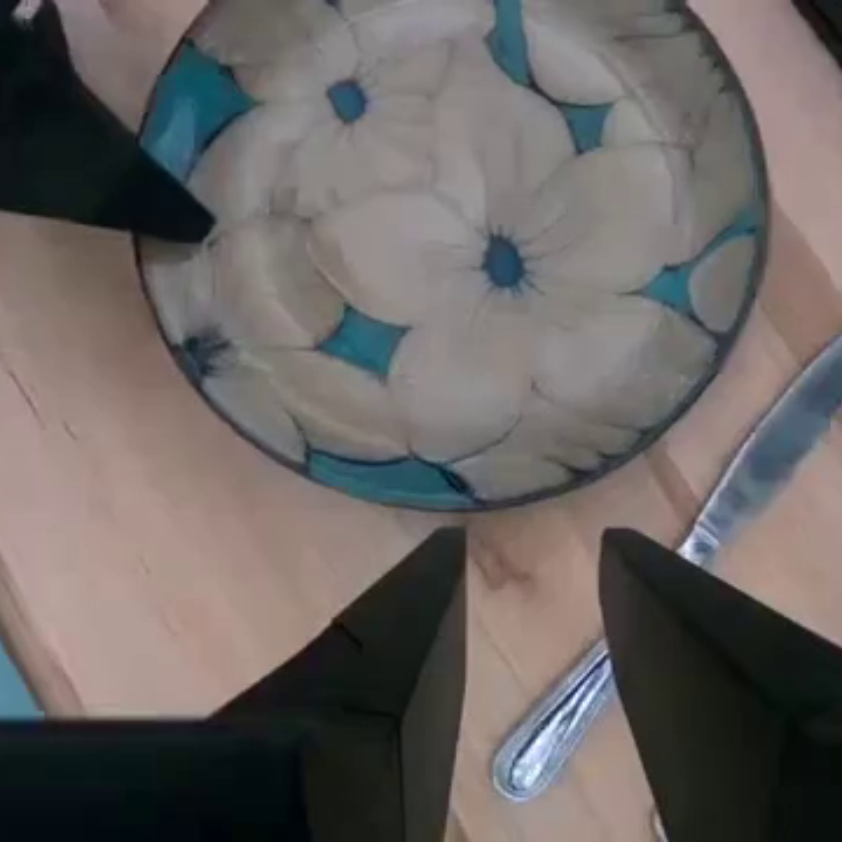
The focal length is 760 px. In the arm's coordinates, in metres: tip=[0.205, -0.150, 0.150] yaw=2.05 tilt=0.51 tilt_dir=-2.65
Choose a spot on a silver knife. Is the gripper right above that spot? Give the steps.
Silver knife: at (737, 494)
Where the gripper would land: (494, 549)
Offset right in the image ~ 0.086 m
Offset up in the image ~ 0.020 m
Image right, in the arm's axes = (cos(yaw), sin(yaw)) = (cos(2.05), sin(2.05)) = (-0.461, 0.887)
Image up, in the arm's axes = (-sin(yaw), cos(yaw)) = (-0.887, -0.461)
Move = offset right * image right + offset up * image up = 0.086 * (-0.461, 0.887) + 0.020 * (-0.887, -0.461) = (-0.057, 0.067) m
Target = tip + move = (0.205, -0.150) + (-0.057, 0.067) = (0.148, -0.083) m
Distance to move = sqrt((-0.057)**2 + 0.067**2) = 0.088 m
Lined up (within 0.02 m)? 0.088 >= 0.02, so no
